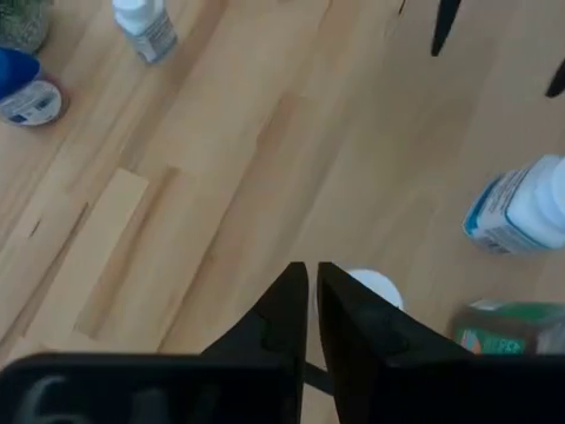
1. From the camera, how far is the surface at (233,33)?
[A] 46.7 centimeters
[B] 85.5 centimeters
[A]
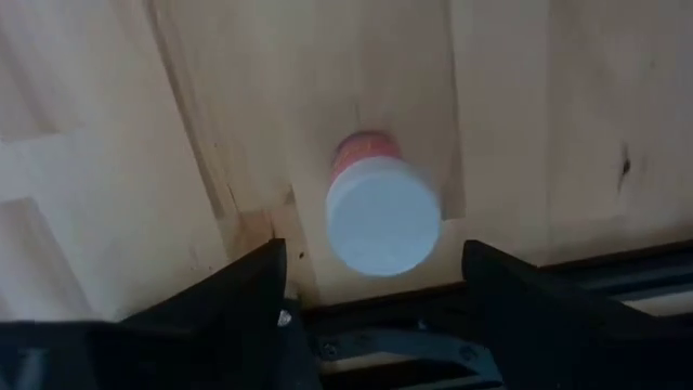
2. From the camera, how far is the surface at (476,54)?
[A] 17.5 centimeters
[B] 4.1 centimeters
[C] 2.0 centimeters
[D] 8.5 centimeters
[A]
